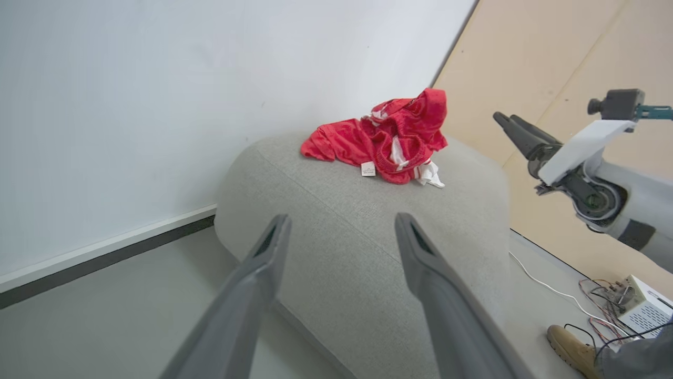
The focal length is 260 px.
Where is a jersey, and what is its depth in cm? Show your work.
Pixel: (389, 139)
Opposite edges: (317, 128), (446, 139)
Span in the image = sqrt((446 - 317)**2 + (139 - 128)**2) = 129 px
Real span ~ 25.5 cm
Depth = focal length * real span / span in the image = 260 * 25.5 / 129 = 51.4 cm
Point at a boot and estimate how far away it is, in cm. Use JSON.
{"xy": [571, 341], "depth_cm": 76.6}
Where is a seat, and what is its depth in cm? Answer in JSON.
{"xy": [357, 226], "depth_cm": 40.2}
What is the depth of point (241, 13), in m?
0.448
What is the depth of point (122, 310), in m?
0.469
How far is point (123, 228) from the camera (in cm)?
51.0
